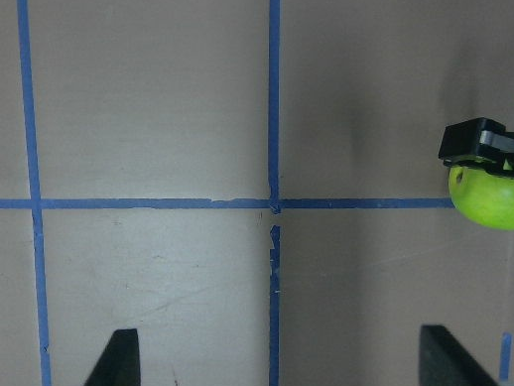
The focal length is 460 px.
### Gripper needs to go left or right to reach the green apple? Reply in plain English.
Pretty sure it's right.

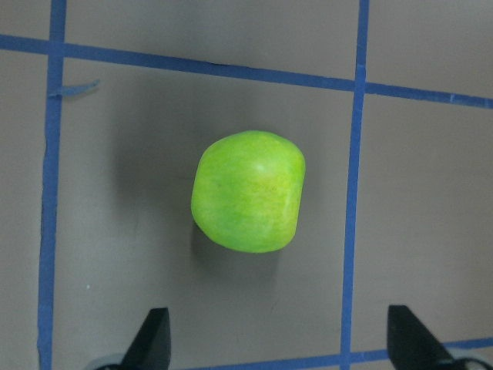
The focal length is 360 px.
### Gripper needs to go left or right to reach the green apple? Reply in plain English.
Pretty sure it's left.

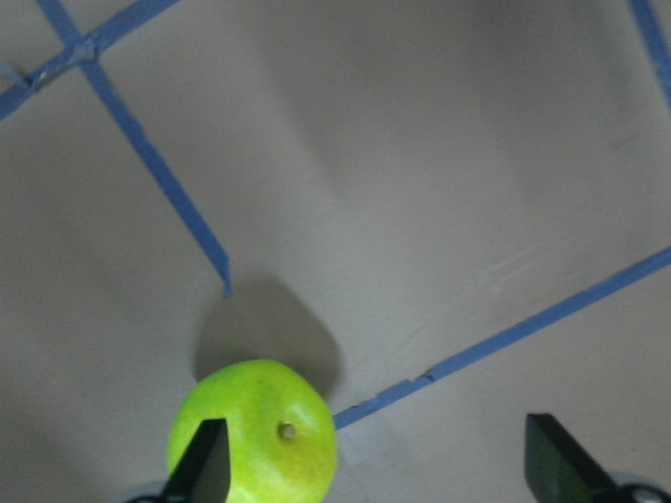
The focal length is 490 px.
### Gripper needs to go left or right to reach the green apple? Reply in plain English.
Pretty sure it's left.

